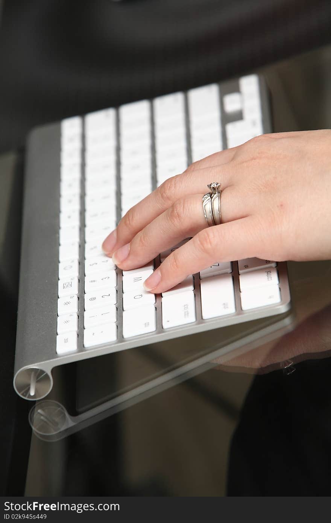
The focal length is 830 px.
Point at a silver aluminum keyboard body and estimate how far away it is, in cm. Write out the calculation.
Pixel: (47, 254)
Edges: (13, 383), (257, 77)
Span in pixels = √((257 − 13)² + (383 − 77)²) = 391 px
True span ≈ 19.4 cm
Distance = focal length × true span ÷ span in pixels = 830 × 19.4 ÷ 391 = 41.2 cm
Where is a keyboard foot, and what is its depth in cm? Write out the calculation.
Pixel: (32, 383)
Edges: (13, 382), (52, 385)
Span in pixels = √((52 − 13)² + (385 − 382)²) = 39 px
True span ≈ 1.8 cm
Distance = focal length × true span ÷ span in pixels = 830 × 1.8 ÷ 39 = 38.3 cm
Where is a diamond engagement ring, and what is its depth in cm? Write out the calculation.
Pixel: (212, 204)
Edges: (210, 226), (213, 181)
Span in pixels = √((213 − 210)² + (226 − 181)²) = 45 px
True span ≈ 2.1 cm
Distance = focal length × true span ÷ span in pixels = 830 × 2.1 ÷ 45 = 38.7 cm
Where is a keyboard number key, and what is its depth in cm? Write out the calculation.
Pixel: (100, 298)
Edges: (84, 303), (116, 293)
Span in pixels = √((116 − 84)² + (303 − 293)²) = 34 px
True span ≈ 1.6 cm
Distance = focal length × true span ÷ span in pixels = 830 × 1.6 ÷ 34 = 39.1 cm
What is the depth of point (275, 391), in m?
0.365
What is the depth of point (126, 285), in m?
0.400
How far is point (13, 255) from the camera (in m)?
0.464
